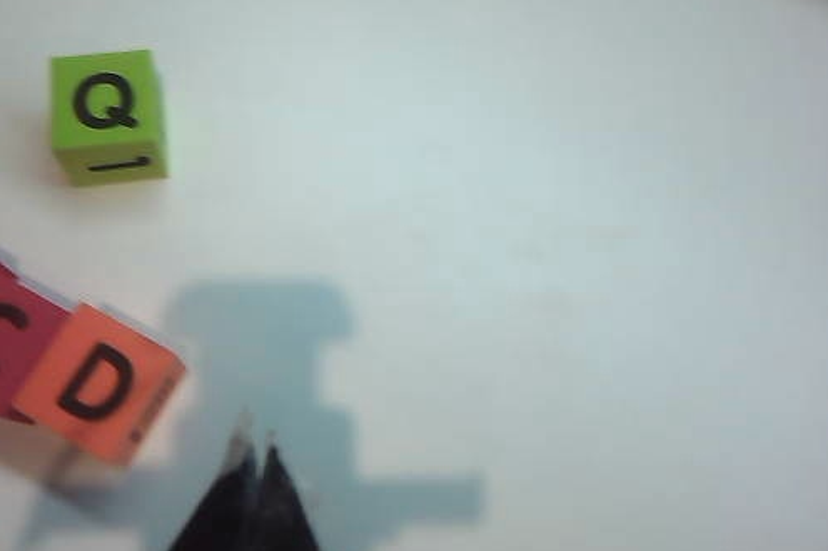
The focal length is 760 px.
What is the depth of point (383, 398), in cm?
37.9
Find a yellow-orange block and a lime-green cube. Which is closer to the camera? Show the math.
Yellow-orange block: pixel (102, 381), depth ≈ 32.6 cm
Lime-green cube: pixel (109, 139), depth ≈ 36.8 cm
Compare the depths: 32.6 < 36.8
Closer to the camera: yellow-orange block
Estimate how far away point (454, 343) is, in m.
0.391
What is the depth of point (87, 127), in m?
0.369
